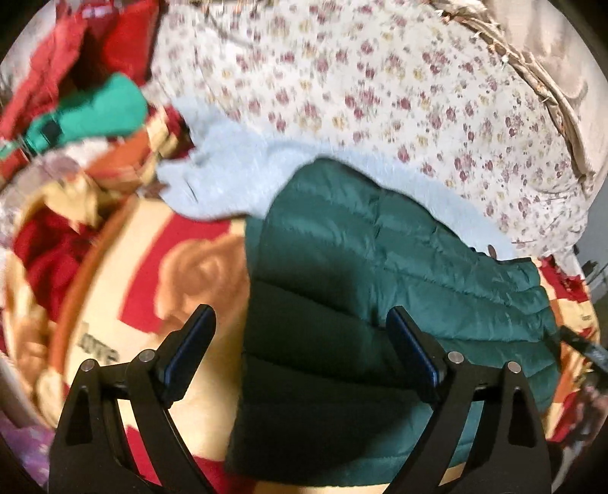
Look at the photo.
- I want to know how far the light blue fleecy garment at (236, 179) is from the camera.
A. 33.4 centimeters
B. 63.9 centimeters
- A.
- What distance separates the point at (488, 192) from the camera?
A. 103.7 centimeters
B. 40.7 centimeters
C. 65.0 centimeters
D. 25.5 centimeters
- B.
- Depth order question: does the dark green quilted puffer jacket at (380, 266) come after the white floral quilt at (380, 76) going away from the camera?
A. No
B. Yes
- A.
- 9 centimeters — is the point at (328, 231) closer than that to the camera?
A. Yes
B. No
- B.
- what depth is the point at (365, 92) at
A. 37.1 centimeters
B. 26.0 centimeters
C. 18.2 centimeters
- A.
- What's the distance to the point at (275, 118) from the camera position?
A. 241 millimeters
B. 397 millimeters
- B.
